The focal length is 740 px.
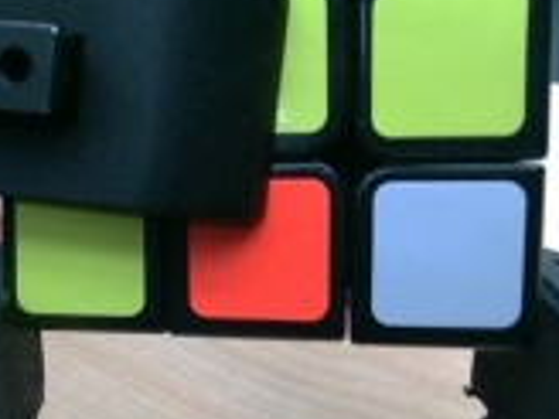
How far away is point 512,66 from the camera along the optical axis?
7.7cm

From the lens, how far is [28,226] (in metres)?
0.07

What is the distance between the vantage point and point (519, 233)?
2.63 inches

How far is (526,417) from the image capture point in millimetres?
107

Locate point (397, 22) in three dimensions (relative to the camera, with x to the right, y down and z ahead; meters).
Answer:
(0.012, -0.019, 0.077)

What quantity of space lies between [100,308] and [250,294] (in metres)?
0.01

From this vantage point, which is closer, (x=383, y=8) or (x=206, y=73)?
(x=206, y=73)

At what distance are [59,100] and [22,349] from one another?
0.06 m

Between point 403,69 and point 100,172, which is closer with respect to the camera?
point 100,172

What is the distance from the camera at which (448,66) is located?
0.253 feet

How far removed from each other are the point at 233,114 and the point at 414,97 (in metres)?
0.03

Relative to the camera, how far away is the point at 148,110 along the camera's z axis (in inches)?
2.17

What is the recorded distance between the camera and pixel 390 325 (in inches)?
3.16

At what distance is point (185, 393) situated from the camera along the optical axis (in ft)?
0.86

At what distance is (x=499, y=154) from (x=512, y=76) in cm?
1.1

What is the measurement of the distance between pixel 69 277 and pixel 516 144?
42mm

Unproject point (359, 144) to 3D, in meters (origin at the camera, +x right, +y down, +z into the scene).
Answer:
(0.007, -0.006, 0.069)

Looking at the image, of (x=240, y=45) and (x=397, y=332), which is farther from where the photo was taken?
(x=397, y=332)

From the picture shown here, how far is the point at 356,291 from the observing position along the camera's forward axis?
0.255 ft

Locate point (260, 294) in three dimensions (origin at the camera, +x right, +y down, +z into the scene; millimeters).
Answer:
(-2, 7, 64)
